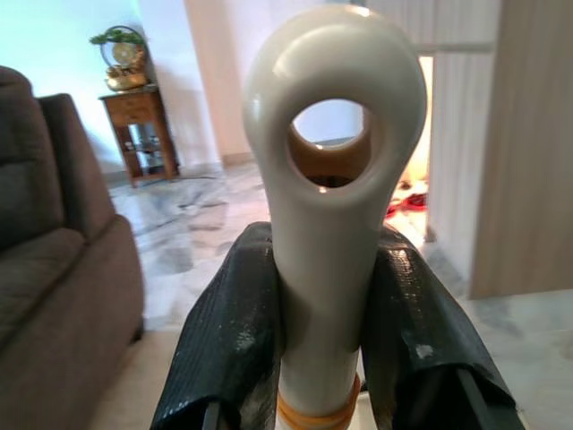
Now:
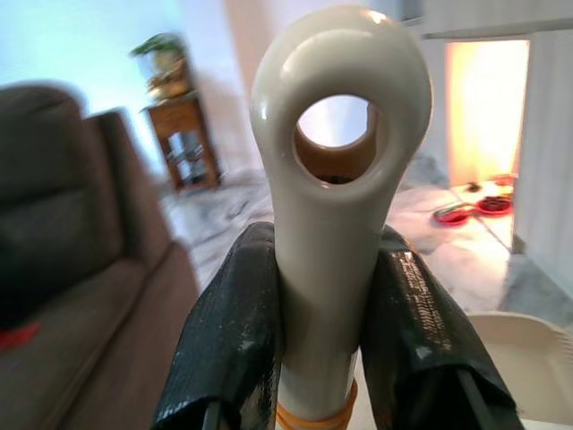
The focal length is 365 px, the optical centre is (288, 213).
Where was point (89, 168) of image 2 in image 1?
[33, 144]
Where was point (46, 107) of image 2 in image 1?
out of view
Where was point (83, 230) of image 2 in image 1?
[26, 199]
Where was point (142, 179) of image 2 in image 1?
[86, 158]
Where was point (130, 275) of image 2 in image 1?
[69, 241]
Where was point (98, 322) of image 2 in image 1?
[36, 278]
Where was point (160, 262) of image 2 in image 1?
[100, 234]
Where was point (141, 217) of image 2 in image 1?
[82, 191]
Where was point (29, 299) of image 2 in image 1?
out of view
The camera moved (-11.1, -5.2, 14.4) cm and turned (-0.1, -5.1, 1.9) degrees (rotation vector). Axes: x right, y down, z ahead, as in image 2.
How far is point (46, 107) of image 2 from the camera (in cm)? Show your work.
In image 1: out of view, so can't triangulate
Estimated depth ~ 74.1 cm
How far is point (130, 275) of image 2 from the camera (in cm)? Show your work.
In image 1: (69, 241)
Lens distortion: small
Without the rotation = (69, 241) rotated by (0.1, 5.1, -1.9) degrees = (112, 245)
Shift in y = 245 - 275 = -30 px
Pixels from centre = 245 - 213 = 32 px
Depth = (focal length * move down - pixels from centre * move ahead) / shift = (365 * (-5.2) - 32 * 14.4) / (-30) = (-1898 - 460.8) / (-30) = -2358.8 / (-30) = 78.6 cm
